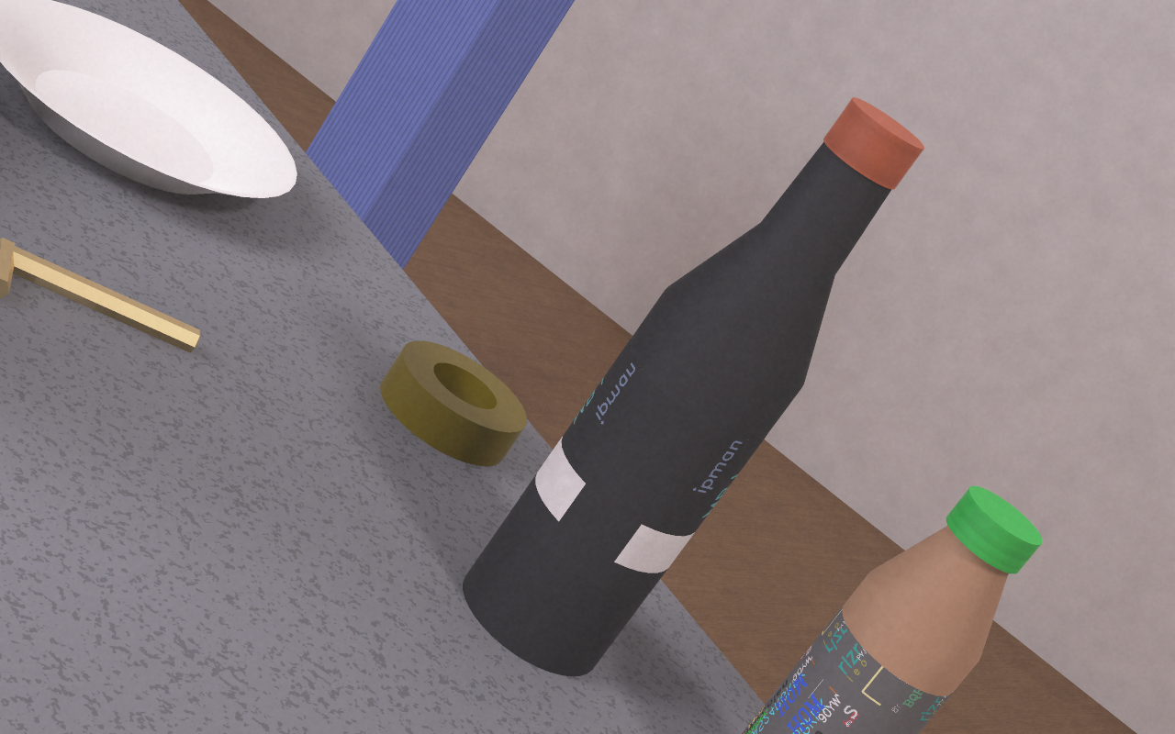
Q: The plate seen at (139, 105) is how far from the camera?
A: Approximately 920 mm
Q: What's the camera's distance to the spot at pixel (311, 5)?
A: Approximately 3993 mm
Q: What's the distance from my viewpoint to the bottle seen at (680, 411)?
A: Approximately 657 mm
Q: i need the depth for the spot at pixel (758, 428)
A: Approximately 667 mm
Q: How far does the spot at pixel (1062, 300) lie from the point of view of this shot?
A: Approximately 3536 mm
